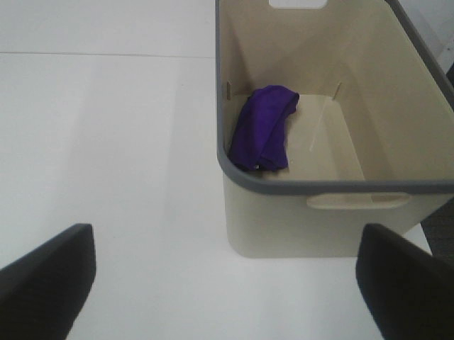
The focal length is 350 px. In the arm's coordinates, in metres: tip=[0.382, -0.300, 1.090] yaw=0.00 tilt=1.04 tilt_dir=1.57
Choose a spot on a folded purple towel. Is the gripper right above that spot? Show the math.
Folded purple towel: at (264, 127)
Going straight down, the gripper lands: below the picture
Gap right in the picture ≈ 0.069 m
Gap up in the picture ≈ 0.321 m
Picture right, in the arm's axes = (cos(yaw), sin(yaw)) = (cos(0.00), sin(0.00)) = (1.000, 0.000)
Picture up, in the arm's axes = (-sin(yaw), cos(yaw)) = (0.000, 1.000)
Move = gap right × picture right + gap up × picture up = 0.069 × (1.000, 0.000) + 0.321 × (0.000, 1.000) = (0.069, 0.321) m
Target = tip + move = (0.382, -0.300) + (0.069, 0.321) = (0.451, 0.021) m
Length of the move = √(0.069² + 0.321²) = 0.328 m
Lined up (within 0.02 m)? 0.328 ≥ 0.02, so no
